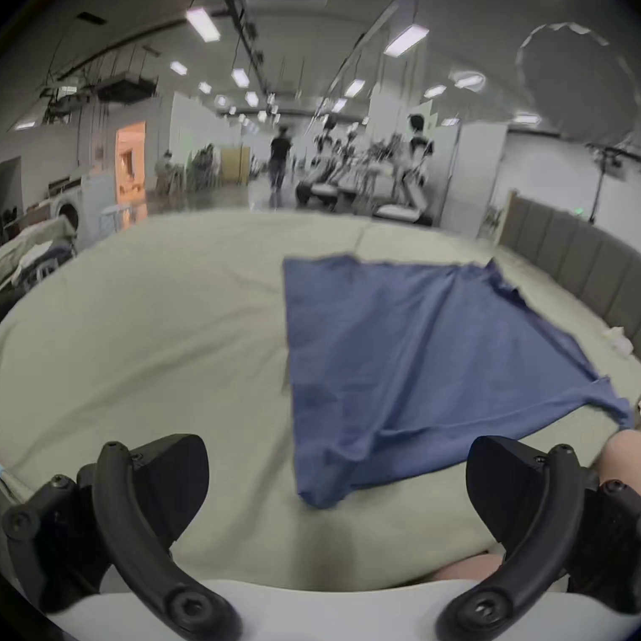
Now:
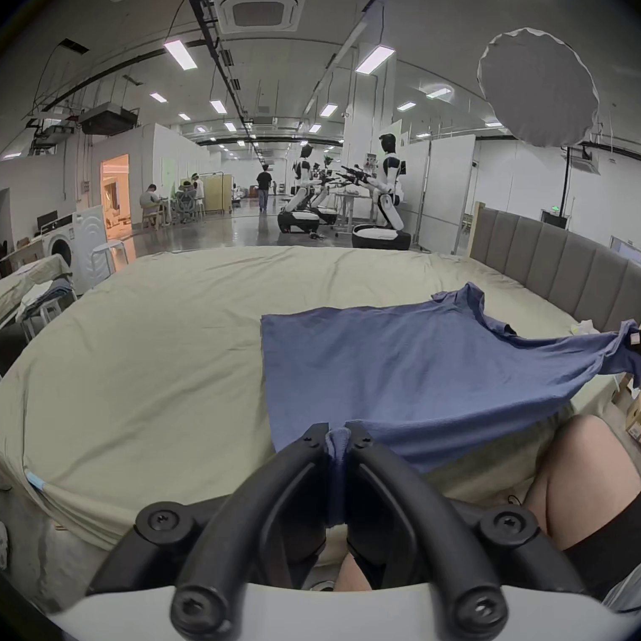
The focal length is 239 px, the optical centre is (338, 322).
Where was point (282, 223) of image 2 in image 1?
[300, 194]
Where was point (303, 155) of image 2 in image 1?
[326, 128]
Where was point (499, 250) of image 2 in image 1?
[531, 239]
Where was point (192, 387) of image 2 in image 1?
[175, 359]
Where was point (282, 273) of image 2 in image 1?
[301, 236]
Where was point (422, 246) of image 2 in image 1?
[445, 229]
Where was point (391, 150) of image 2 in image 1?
[419, 130]
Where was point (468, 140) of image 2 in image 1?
[500, 128]
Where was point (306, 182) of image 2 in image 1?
[327, 156]
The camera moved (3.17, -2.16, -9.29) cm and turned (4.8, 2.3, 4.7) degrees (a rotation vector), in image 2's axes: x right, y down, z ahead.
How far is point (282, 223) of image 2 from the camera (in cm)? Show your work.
Same point in image 1: (300, 194)
Lens distortion: too large to triangulate
Estimated depth ≈ 380.1 cm
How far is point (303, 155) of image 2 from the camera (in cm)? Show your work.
Same point in image 1: (326, 128)
Lens distortion: too large to triangulate
Estimated depth ≈ 342.6 cm
